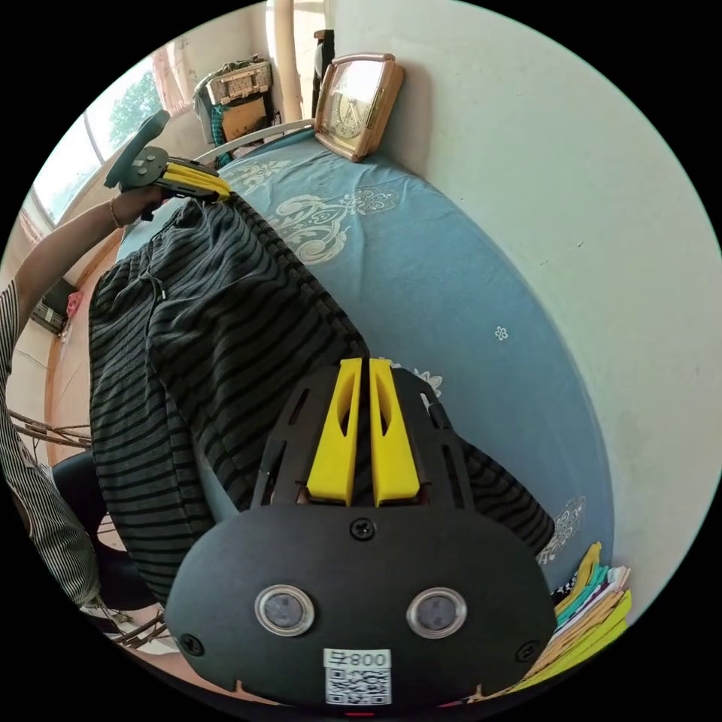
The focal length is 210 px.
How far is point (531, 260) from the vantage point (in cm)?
30.2

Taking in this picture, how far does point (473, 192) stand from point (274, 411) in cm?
56.9

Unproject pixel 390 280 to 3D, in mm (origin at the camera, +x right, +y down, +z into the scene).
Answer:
(43, -135, 317)

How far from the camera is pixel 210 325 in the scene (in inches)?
10.00

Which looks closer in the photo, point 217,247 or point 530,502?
point 530,502

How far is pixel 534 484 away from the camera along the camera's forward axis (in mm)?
228

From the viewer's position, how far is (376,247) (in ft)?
1.106

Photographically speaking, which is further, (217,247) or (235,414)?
(217,247)

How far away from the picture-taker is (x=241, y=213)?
330mm

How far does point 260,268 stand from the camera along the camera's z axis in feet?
0.947

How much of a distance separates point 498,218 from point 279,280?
444 mm

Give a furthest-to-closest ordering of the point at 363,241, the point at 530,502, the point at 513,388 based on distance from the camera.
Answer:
the point at 363,241, the point at 513,388, the point at 530,502

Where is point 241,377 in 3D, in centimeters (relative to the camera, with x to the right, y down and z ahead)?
(-15.8, 1.4, 24.7)

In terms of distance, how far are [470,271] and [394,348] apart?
0.208 metres

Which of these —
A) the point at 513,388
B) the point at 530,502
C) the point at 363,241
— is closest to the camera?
the point at 530,502

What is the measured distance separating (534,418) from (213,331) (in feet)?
1.629

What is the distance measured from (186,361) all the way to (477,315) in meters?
0.444

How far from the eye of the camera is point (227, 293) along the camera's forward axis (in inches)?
10.30

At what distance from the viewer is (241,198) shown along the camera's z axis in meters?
0.340

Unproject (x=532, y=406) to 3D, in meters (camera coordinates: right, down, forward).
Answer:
(0.263, 0.062, 0.259)

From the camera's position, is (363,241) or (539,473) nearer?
(539,473)

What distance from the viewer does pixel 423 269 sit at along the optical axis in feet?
1.061

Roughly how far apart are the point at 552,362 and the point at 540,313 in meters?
0.095
